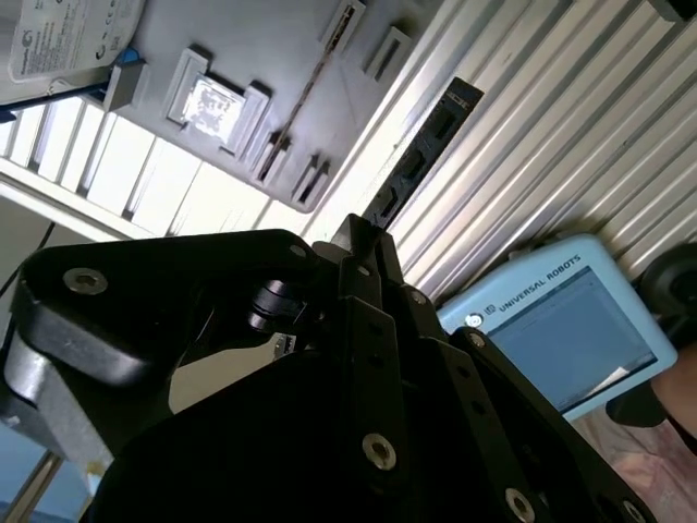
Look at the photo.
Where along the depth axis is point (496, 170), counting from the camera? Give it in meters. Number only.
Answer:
0.355
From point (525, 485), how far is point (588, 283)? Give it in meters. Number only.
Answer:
0.357
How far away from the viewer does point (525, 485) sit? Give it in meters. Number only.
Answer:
0.066
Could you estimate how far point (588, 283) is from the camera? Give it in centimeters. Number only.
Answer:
37.3
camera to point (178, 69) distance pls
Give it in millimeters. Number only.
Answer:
300
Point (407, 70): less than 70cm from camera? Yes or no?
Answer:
Yes.
